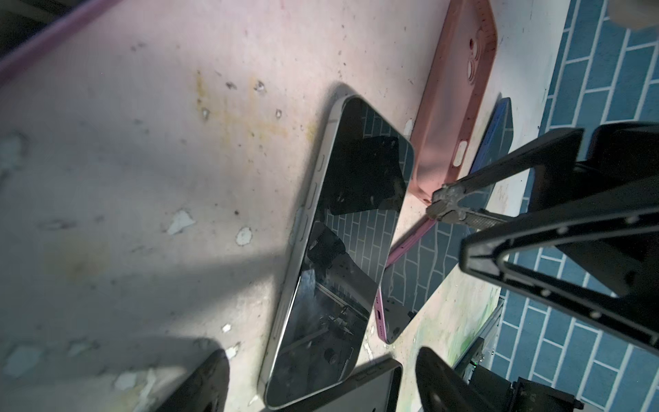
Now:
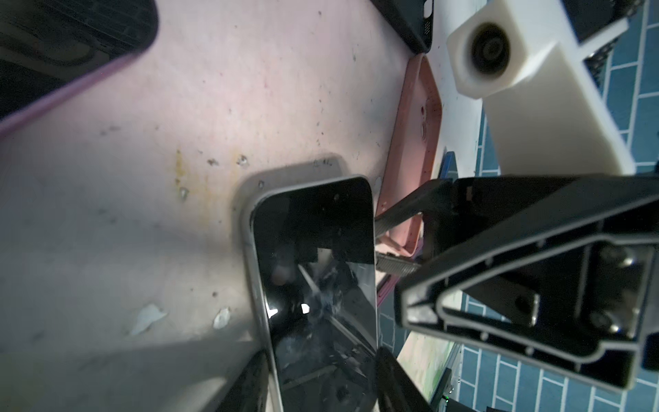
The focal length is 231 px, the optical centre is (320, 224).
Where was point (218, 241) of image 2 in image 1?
[238, 163]
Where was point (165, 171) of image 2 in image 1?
[188, 90]
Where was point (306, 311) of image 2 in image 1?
moved
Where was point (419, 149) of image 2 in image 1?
[462, 91]
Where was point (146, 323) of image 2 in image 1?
[179, 227]
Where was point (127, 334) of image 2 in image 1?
[165, 232]
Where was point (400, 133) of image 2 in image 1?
[438, 70]
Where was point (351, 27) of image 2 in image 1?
out of view
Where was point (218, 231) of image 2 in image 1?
[238, 154]
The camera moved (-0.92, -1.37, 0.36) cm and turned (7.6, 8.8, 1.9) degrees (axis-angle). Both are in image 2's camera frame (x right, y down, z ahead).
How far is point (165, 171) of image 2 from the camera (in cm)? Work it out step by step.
Match in image 1: (188, 90)
Lens distortion: small, but non-square pixels can throw off triangulation
Estimated depth ~ 6.5 cm
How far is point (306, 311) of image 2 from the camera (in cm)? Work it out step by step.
Match in image 1: it moved, so can't triangulate
Estimated depth ~ 10.1 cm
